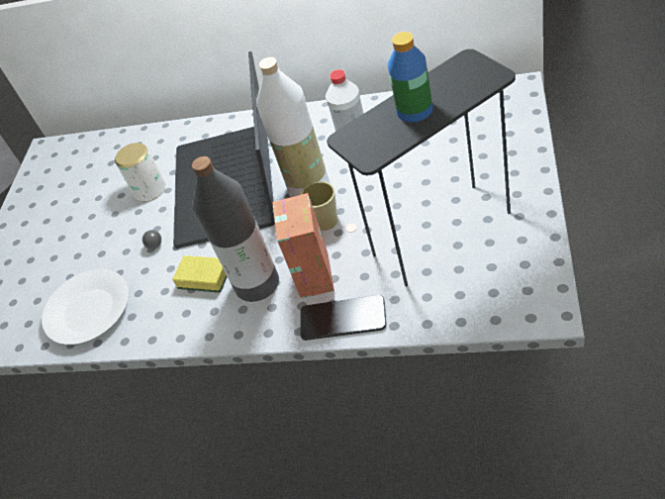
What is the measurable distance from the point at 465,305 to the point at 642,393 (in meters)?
0.93

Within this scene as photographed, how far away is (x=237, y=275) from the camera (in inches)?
53.50

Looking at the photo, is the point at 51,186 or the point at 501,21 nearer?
the point at 501,21

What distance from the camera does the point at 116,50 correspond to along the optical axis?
1756mm

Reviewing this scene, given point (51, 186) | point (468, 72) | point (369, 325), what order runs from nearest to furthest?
1. point (468, 72)
2. point (369, 325)
3. point (51, 186)

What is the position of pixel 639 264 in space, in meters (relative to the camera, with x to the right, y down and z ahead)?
(0.875, 0.044, 2.248)

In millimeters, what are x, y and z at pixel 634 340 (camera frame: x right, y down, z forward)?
(804, 241, 2099)

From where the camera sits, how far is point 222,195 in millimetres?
1234

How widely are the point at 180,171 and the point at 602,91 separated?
169.8 cm

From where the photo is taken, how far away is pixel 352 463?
2035 millimetres

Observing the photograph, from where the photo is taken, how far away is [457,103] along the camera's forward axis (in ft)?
3.90

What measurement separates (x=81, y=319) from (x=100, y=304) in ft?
0.15

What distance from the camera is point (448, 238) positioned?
4.641 feet

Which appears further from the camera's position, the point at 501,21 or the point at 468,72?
the point at 501,21

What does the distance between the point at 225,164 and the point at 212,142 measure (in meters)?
0.09

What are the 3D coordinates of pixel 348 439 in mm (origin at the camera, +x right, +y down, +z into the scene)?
(43, 509, 2083)

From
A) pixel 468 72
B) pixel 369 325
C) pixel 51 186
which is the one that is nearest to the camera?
pixel 468 72

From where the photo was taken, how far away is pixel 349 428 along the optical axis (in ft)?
6.90

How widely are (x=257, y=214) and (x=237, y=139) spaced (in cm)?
24.8

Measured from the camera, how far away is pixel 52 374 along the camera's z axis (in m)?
2.44

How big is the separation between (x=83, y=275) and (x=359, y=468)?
91.4 centimetres

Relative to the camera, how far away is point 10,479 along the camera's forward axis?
7.289 ft
